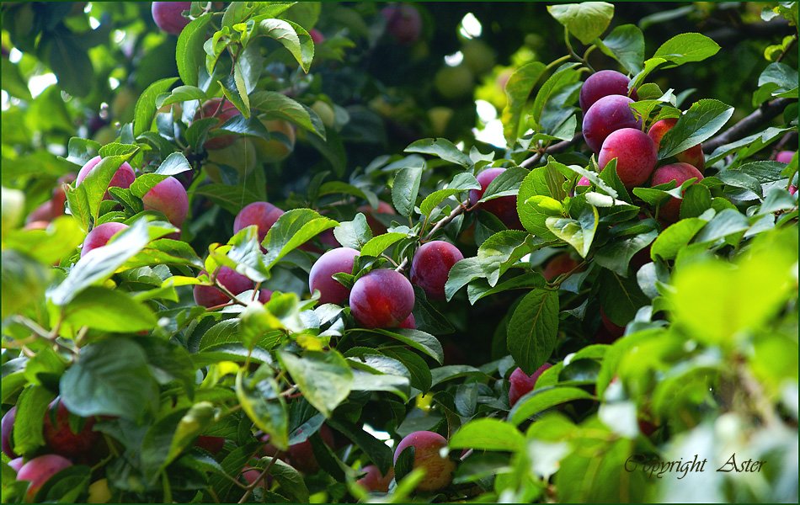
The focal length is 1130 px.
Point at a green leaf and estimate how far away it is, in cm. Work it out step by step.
Pixel: (101, 263)
Edges: (52, 300), (147, 227)
Size in pixels = sqrt((147 - 52)^2 + (300 - 227)^2) = 120 px
True size: about 6.6 cm
Distance from the camera = focal length * true size / size in pixels = 1130 * 6.6 / 120 = 62.1 cm
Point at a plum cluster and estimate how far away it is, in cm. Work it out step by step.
Pixel: (631, 139)
Edges: (584, 83), (680, 208)
Size in pixels = sqrt((680 - 584)^2 + (208 - 83)^2) = 158 px
True size: about 11.2 cm
Distance from the camera = focal length * true size / size in pixels = 1130 * 11.2 / 158 = 80.1 cm
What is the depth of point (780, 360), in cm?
50.9
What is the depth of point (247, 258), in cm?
68.8
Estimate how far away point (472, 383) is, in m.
0.828
